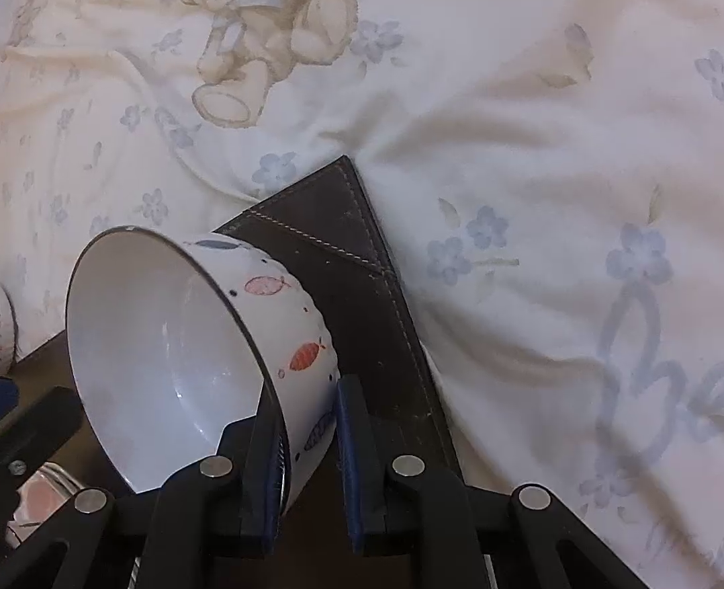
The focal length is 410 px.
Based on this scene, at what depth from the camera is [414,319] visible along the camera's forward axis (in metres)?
0.152

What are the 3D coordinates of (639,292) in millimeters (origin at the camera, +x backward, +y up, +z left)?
(-107, 0, -86)

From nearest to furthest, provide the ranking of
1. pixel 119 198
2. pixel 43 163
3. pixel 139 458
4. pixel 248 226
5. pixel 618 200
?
pixel 618 200 < pixel 139 458 < pixel 248 226 < pixel 119 198 < pixel 43 163

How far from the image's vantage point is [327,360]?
12.2 cm

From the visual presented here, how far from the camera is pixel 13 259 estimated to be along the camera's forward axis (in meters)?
0.284

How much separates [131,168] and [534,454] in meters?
0.252

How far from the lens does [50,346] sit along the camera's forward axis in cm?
25.4

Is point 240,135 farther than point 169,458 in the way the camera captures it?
Yes

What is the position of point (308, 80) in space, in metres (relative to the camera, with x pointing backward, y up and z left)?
(-0.162, 0.093, 0.021)

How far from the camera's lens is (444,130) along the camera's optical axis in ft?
0.437

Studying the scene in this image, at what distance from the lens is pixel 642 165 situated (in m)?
0.104

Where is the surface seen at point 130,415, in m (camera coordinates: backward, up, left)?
(-0.151, -0.053, 0.096)

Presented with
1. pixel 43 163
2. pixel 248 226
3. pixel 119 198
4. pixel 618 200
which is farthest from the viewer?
pixel 43 163

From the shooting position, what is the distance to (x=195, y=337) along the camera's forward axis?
168mm

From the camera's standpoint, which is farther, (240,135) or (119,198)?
(119,198)

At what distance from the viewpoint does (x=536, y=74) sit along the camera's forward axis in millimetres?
115

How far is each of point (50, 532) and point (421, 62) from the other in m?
0.171

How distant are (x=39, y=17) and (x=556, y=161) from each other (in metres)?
0.503

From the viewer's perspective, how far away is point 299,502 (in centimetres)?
17.2

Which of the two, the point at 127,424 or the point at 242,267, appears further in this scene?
the point at 127,424

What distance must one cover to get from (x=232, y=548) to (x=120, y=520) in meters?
0.023

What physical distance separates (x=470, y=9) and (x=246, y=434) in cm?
15.5

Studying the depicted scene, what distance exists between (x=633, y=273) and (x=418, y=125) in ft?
0.290
